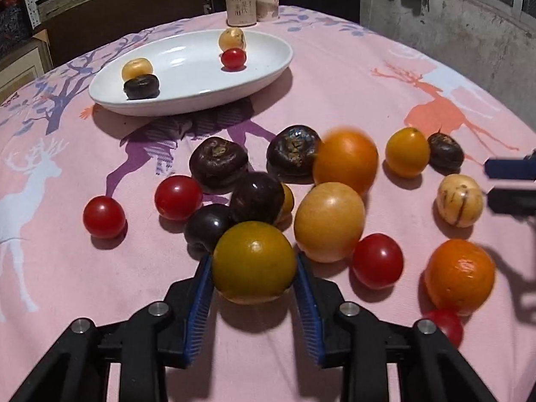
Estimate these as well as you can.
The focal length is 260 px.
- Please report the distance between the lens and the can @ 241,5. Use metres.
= 0.454
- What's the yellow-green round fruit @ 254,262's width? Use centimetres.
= 3.6
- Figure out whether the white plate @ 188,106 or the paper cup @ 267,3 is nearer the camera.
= white plate
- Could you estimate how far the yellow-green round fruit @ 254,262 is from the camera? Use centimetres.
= 10.0
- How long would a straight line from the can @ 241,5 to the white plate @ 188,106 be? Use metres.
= 0.404
